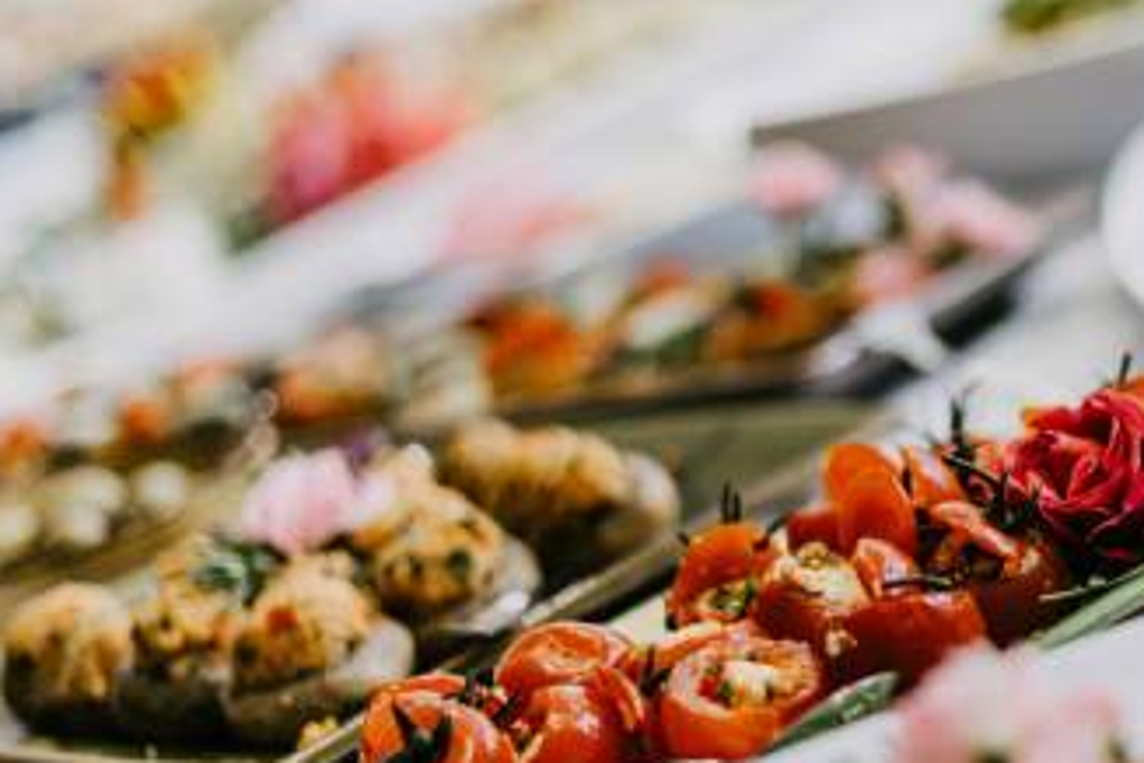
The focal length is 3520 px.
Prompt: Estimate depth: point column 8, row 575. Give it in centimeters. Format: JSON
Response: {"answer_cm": 128.7}

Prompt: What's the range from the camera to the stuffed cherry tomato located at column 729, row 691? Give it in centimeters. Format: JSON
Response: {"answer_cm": 94.5}

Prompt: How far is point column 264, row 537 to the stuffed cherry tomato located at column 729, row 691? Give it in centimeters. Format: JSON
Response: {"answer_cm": 24.2}

